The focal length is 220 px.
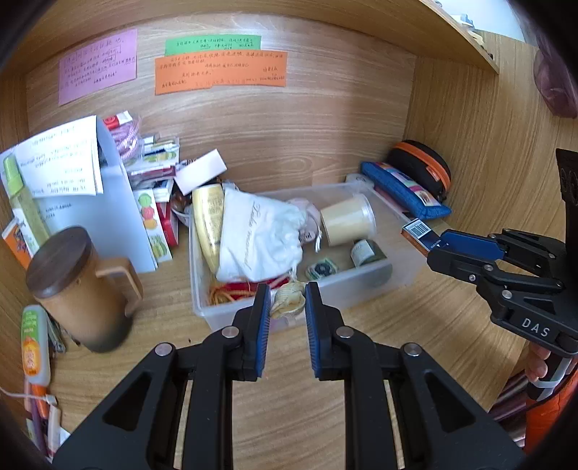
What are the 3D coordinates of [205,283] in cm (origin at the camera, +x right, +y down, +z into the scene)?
(-8.3, 4.9, 20.5)

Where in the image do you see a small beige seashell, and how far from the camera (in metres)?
(289,304), 0.123 metres

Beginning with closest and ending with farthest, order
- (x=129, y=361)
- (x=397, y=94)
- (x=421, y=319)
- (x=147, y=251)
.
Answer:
(x=129, y=361), (x=421, y=319), (x=147, y=251), (x=397, y=94)

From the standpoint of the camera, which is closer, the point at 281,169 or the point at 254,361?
the point at 254,361

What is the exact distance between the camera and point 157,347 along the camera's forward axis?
63 mm

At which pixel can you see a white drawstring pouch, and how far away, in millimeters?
(258, 240), 235 millimeters

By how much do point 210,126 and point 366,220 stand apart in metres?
0.274

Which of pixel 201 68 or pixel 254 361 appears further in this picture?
pixel 201 68

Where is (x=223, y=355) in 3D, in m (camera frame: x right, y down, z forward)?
(-0.022, 0.041, 0.064)

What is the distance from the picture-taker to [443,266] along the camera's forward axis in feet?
0.422

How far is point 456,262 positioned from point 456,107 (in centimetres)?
40.0

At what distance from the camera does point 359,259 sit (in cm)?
24.5

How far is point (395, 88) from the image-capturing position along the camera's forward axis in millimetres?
374

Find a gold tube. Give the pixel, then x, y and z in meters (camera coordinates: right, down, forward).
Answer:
(209,224), at (-0.088, -0.010, 0.236)

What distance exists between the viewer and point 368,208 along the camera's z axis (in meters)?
0.272

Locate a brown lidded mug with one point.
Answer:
[77,289]

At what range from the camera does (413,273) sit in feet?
0.822

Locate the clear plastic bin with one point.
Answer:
(397,269)

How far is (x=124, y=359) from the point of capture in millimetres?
158

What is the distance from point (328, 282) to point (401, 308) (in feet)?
0.444

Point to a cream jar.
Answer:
[346,224]

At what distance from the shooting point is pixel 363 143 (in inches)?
17.29

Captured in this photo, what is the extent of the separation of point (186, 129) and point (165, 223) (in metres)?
0.153
